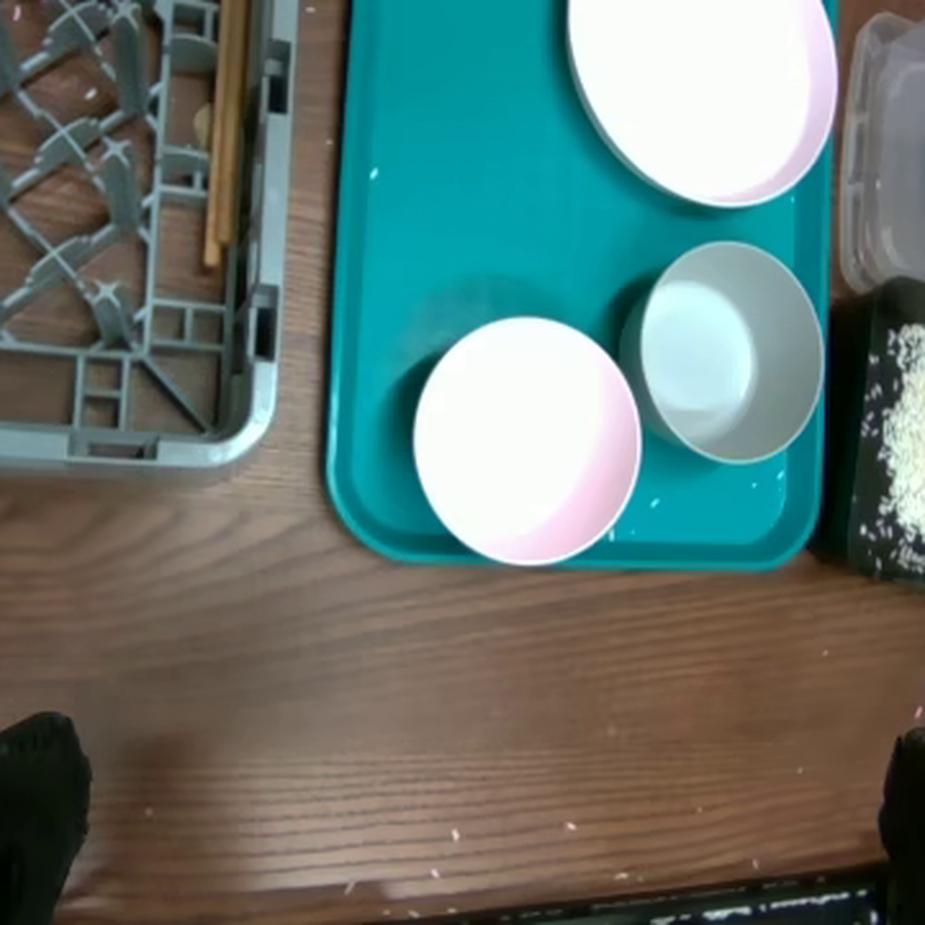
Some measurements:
fingertip plane to the bowl at (528, 420) ... 327mm
the bowl at (528, 420) L/R ... right
